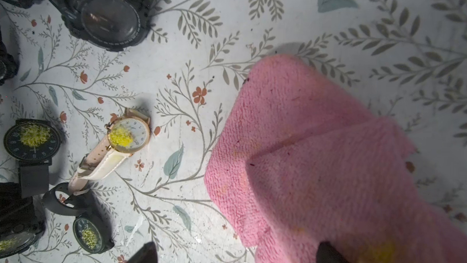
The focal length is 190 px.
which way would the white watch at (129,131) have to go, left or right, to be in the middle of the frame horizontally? right
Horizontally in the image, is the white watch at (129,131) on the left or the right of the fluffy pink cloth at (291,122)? left
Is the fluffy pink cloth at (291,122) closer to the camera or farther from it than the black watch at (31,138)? closer
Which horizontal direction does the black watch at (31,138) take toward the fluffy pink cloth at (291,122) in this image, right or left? right
